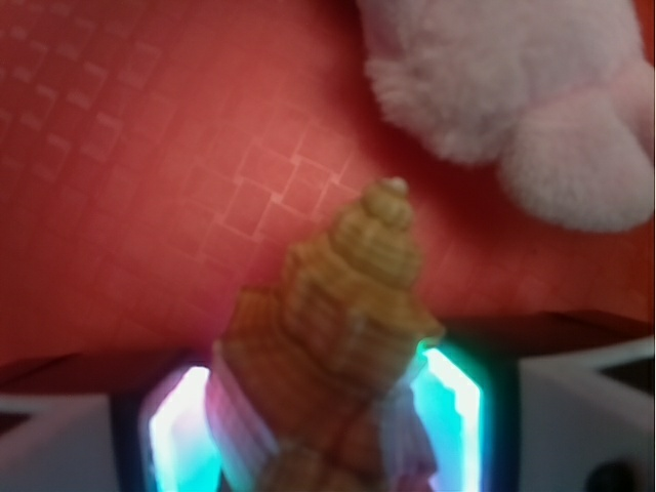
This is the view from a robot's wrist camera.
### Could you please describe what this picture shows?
A brown, spiral seashell is between the gripper's jaws, above a red textured surface with a pale pink fluffy item nearby.

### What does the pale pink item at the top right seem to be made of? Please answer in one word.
Plush

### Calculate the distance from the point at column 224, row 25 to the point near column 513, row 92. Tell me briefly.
It comes to 55 millimeters.

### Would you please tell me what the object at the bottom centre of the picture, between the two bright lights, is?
A spiral seashell

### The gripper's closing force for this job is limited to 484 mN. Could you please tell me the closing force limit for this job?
484 mN

